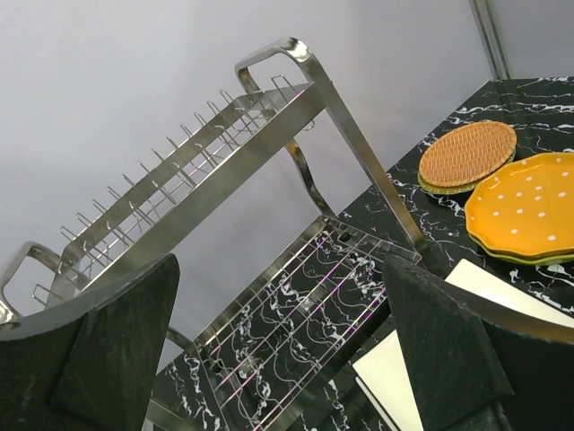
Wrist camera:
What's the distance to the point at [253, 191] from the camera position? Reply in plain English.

The camera is separated from the point at [253, 191] by 0.745 m.

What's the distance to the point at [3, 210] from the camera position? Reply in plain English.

The camera is separated from the point at [3, 210] by 0.589 m.

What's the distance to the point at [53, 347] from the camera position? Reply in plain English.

The camera is separated from the point at [53, 347] by 0.067 m.

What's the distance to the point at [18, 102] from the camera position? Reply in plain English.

The camera is separated from the point at [18, 102] by 0.552 m.

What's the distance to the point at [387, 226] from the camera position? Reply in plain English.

The camera is separated from the point at [387, 226] by 0.709 m.

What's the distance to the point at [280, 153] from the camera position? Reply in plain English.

The camera is separated from the point at [280, 153] by 0.740 m.

